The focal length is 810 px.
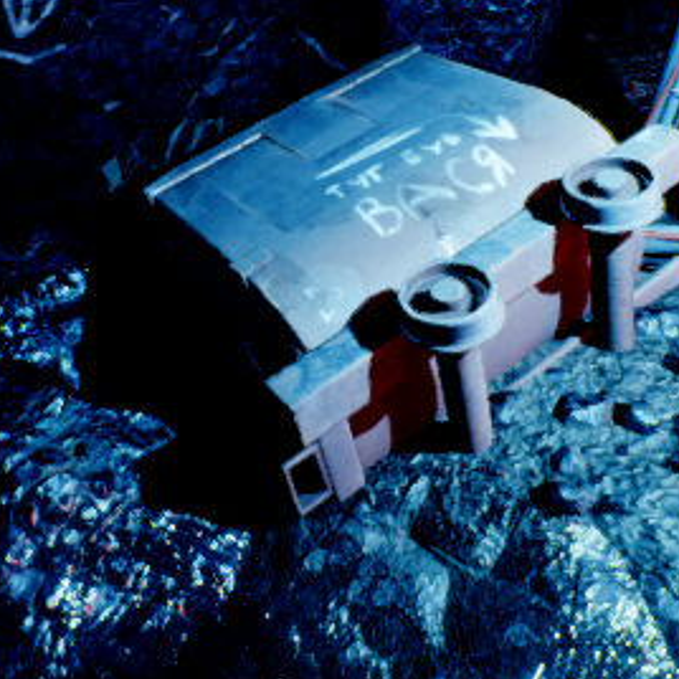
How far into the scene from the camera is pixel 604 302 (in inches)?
107

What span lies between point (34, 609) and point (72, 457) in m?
0.45

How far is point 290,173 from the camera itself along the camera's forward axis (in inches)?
111

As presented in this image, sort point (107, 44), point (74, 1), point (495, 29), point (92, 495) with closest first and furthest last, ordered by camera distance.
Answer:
point (92, 495) → point (74, 1) → point (107, 44) → point (495, 29)

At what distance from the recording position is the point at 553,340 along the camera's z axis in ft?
9.73

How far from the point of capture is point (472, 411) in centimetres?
249

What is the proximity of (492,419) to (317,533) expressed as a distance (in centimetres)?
66

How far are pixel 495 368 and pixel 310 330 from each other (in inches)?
29.2

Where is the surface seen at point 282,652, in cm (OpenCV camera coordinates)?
(-16, 78, 227)

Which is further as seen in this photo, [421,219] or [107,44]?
[107,44]

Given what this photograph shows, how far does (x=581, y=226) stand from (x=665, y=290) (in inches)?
32.1

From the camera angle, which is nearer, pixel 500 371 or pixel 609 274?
pixel 609 274

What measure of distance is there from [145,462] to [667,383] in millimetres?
1656

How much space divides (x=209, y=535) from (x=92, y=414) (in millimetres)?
556

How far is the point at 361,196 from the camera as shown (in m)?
2.64

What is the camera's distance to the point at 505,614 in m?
2.23

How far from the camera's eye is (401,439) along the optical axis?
2.68 m

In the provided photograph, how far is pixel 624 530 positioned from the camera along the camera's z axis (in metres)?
2.34

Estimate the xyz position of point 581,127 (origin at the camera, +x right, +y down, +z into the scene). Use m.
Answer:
(0.81, -0.73, 2.77)

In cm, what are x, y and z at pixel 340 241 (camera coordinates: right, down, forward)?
(0, -31, 251)

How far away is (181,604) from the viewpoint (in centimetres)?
239

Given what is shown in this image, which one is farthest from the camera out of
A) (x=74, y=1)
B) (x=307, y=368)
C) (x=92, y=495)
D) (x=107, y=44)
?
(x=107, y=44)

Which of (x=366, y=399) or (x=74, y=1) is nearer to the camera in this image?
(x=366, y=399)
